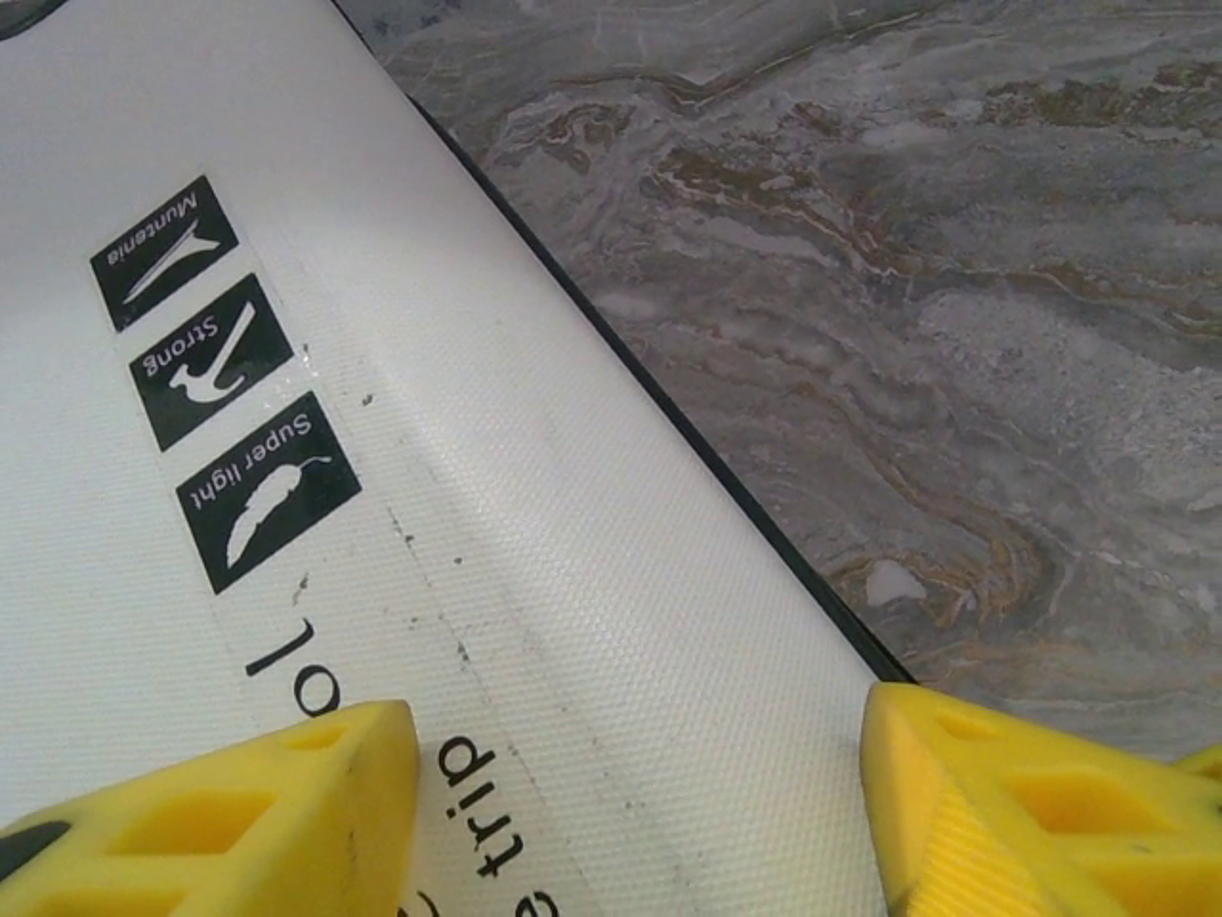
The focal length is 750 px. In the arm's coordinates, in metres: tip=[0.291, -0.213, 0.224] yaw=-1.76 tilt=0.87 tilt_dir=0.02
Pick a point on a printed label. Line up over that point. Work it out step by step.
Printed label: at (231, 344)
Going straight down, the gripper lands at: (640, 743)
Gap right in the picture ≈ -0.073 m
Gap up in the picture ≈ 0.066 m
Picture right, in the arm's axes = (cos(yaw), sin(yaw)) = (cos(-1.76), sin(-1.76)) = (-0.188, -0.982)
Picture up, in the arm's axes = (-sin(yaw), cos(yaw)) = (0.982, -0.188)
Move = gap right × picture right + gap up × picture up = -0.073 × (-0.188, -0.982) + 0.066 × (0.982, -0.188) = (0.079, 0.059) m
Target = tip + move = (0.291, -0.213) + (0.079, 0.059) = (0.370, -0.154) m
Distance to move = √(0.079² + 0.059²) = 0.099 m
Already lined up (within 0.02 m)? 0.099 ≥ 0.02, so no
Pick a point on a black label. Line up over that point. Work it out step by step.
Black label: at (287, 476)
Going straight down, the gripper lands at: (640, 743)
Gap right in the picture ≈ -0.058 m
Gap up in the picture ≈ 0.041 m
Picture right, in the arm's axes = (cos(yaw), sin(yaw)) = (cos(-1.76), sin(-1.76)) = (-0.188, -0.982)
Picture up, in the arm's axes = (-sin(yaw), cos(yaw)) = (0.982, -0.188)
Move = gap right × picture right + gap up × picture up = -0.058 × (-0.188, -0.982) + 0.041 × (0.982, -0.188) = (0.051, 0.049) m
Target = tip + move = (0.291, -0.213) + (0.051, 0.049) = (0.342, -0.164) m
Distance to move = √(0.051² + 0.049²) = 0.071 m
Already lined up (within 0.02 m)? 0.071 ≥ 0.02, so no
